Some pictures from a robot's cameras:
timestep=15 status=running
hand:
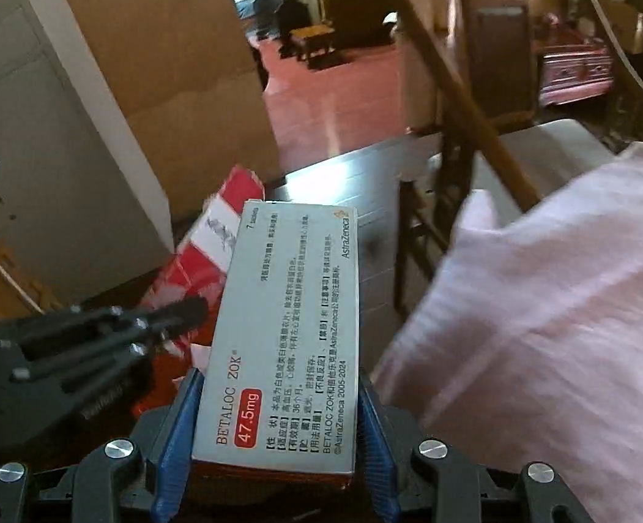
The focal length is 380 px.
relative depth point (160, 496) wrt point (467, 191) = -46 cm
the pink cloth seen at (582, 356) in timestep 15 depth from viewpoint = 14 cm
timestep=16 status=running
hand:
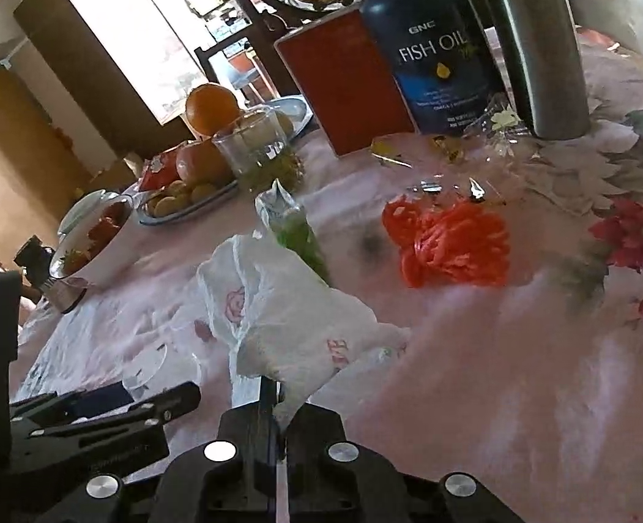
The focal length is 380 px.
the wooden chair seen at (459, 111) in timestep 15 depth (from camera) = 45 cm
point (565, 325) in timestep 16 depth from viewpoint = 15 cm
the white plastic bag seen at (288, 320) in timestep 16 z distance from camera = 12 cm
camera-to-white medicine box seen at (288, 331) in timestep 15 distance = 11 cm
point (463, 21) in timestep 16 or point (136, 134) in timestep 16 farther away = point (136, 134) in timestep 16
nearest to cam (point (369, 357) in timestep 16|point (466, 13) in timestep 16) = point (369, 357) in timestep 16
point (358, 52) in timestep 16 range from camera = 31 cm
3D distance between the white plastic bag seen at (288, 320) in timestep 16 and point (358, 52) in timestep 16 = 29 cm
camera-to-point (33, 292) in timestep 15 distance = 95 cm
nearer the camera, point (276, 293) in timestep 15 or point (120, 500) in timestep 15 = point (120, 500) in timestep 15
